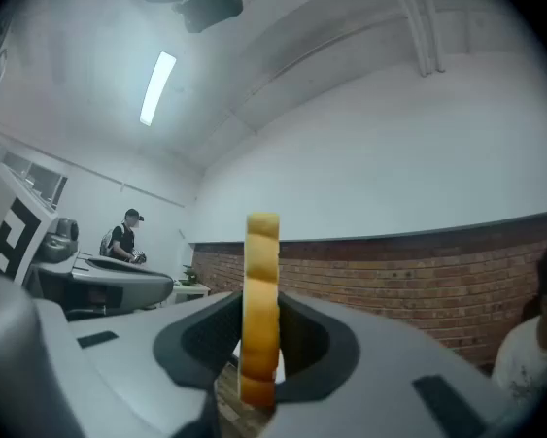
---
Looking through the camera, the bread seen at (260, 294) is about 0.09 metres away.
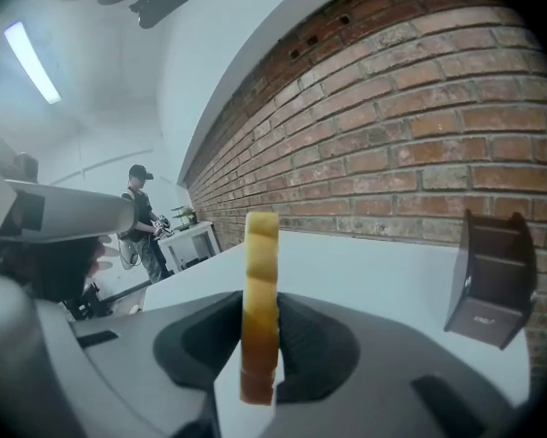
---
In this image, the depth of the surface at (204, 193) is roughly 1.42 metres.
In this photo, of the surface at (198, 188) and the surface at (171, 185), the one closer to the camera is the surface at (198, 188).
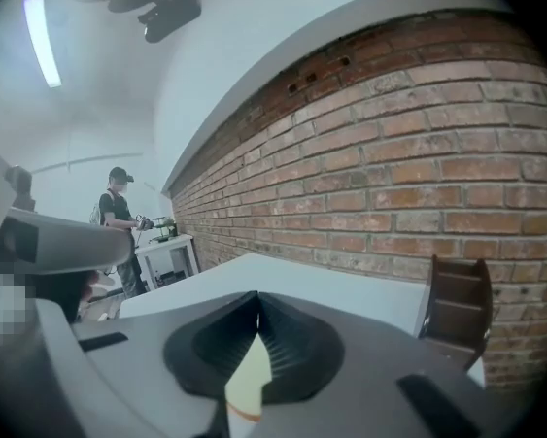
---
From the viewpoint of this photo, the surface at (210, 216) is 1.00 metres away.
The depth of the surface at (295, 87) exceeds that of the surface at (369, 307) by 0.14 metres.
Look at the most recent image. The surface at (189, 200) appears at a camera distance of 1.28 metres.
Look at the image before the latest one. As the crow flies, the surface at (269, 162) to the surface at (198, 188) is 1.26 metres.
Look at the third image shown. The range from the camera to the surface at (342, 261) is 0.43 metres.
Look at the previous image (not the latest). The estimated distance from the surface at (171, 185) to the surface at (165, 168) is 0.29 metres.
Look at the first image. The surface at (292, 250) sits 1.25 metres from the camera.
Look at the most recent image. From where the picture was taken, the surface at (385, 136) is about 0.29 metres away.
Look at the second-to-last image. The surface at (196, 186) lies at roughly 1.59 metres from the camera.
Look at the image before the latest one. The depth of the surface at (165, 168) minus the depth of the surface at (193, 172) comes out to 0.45 metres.
